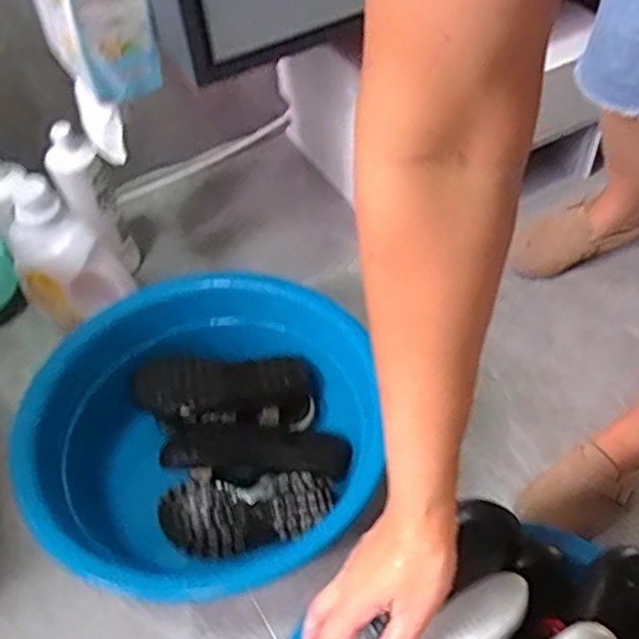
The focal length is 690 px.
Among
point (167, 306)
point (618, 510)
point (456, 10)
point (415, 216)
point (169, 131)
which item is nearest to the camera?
point (456, 10)

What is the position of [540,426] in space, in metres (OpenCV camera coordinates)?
(0.330, 0.160, 1.005)

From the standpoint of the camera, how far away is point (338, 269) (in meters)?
1.26

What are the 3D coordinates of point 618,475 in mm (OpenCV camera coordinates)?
(388, 202, 860)

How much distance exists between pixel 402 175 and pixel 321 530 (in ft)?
1.77

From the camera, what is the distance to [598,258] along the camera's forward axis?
1175 mm

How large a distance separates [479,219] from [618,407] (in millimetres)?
800

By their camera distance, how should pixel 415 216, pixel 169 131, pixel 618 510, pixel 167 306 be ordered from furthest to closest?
pixel 169 131
pixel 167 306
pixel 618 510
pixel 415 216

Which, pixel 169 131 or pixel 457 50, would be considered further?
pixel 169 131

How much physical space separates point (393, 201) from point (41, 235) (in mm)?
796

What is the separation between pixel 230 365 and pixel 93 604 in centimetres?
35.7

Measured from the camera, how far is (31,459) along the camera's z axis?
0.86 m

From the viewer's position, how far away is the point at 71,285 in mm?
1018

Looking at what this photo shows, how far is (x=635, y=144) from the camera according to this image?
903 mm

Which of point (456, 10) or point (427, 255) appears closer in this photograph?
point (456, 10)

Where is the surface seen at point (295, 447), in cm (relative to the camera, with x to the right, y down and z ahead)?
(-3.1, 16.9, 90.3)

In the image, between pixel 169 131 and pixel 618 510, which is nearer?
pixel 618 510

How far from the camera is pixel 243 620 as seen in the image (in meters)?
0.84

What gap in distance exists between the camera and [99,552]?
763mm

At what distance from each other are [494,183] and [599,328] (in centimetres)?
86.8

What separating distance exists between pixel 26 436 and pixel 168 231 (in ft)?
1.80

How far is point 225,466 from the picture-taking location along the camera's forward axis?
92.2 cm

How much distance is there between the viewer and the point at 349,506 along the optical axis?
30.31 inches
